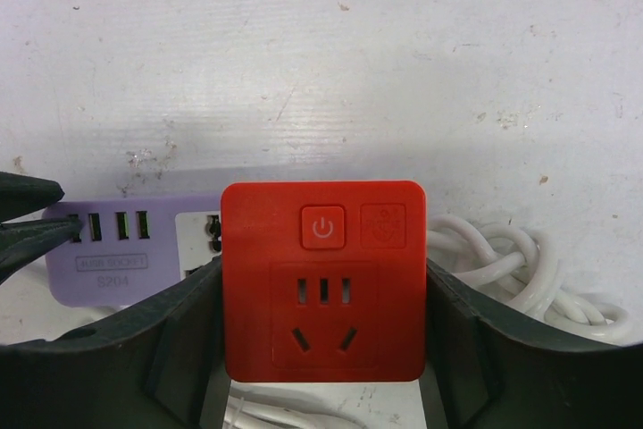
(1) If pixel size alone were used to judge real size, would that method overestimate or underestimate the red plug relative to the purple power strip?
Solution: overestimate
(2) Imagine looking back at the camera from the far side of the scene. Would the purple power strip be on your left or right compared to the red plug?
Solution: right
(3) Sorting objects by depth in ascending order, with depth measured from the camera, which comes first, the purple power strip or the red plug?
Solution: the red plug
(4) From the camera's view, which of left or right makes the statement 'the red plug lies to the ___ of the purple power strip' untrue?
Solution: left
